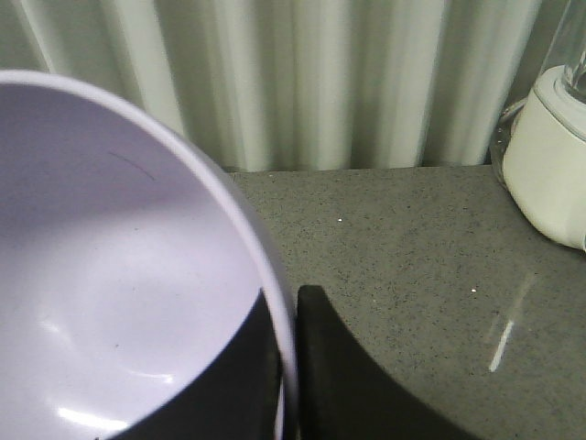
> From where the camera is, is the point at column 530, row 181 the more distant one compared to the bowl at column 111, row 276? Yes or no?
yes
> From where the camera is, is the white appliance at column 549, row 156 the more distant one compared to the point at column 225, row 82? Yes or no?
no
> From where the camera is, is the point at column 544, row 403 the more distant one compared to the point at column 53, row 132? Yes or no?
yes
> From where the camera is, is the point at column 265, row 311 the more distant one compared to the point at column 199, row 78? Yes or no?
no
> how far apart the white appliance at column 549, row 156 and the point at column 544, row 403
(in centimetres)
~27.7 centimeters
